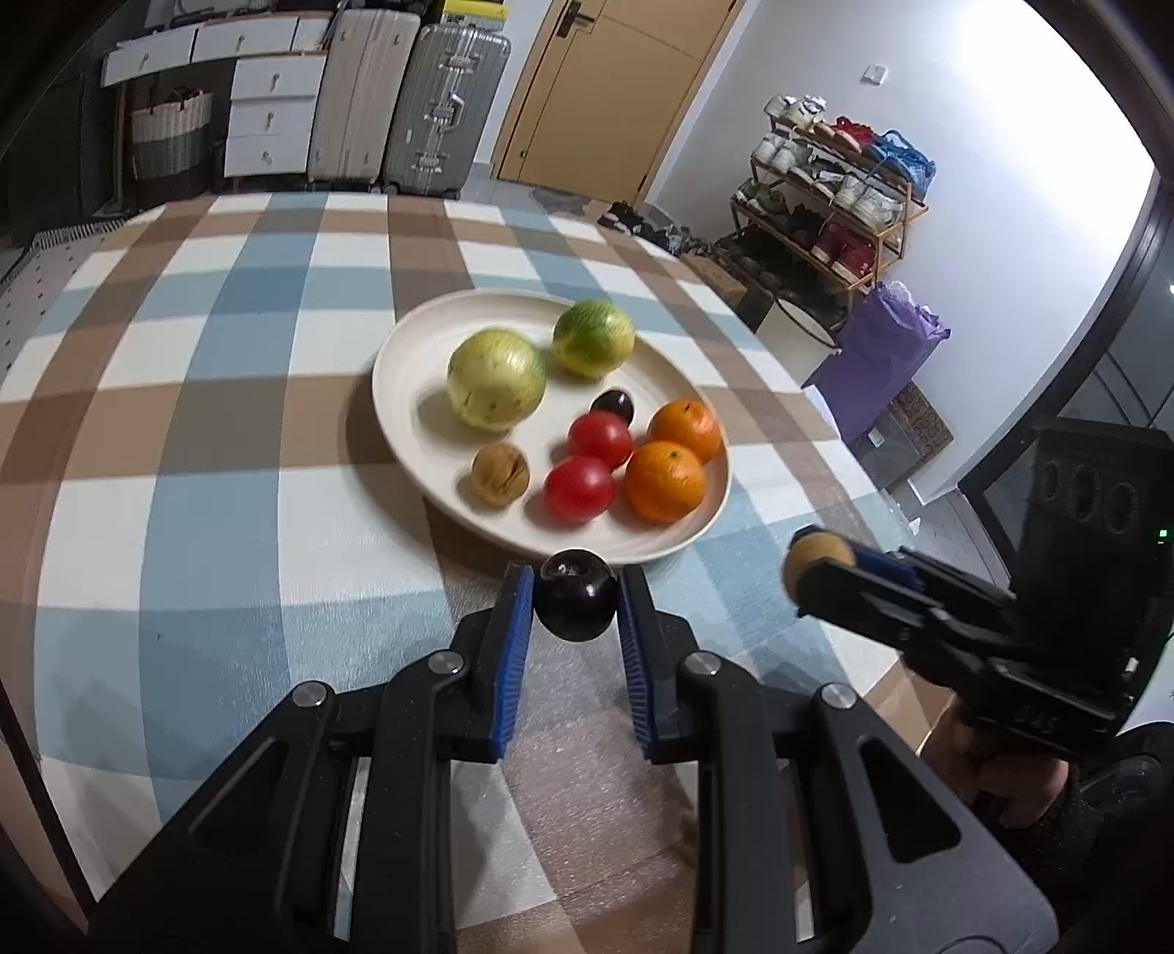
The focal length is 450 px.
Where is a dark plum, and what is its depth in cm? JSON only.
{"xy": [577, 593], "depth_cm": 11.8}
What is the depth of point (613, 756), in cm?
14.6
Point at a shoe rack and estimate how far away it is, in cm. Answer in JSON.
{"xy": [829, 205], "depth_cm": 118.6}
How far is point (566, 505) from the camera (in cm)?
19.3
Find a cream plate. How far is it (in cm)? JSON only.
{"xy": [412, 366], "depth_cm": 22.8}
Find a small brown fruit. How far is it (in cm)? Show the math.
Location: (499, 473)
Edges: (474, 494), (523, 454)
Size in pixels = √((523 − 474)² + (494 − 454)²) = 63 px
Real size ≈ 2.7 cm
Distance from the camera = focal length × real size ÷ size in pixels = 450 × 2.7 ÷ 63 = 19.3 cm
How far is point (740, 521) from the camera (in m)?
0.259
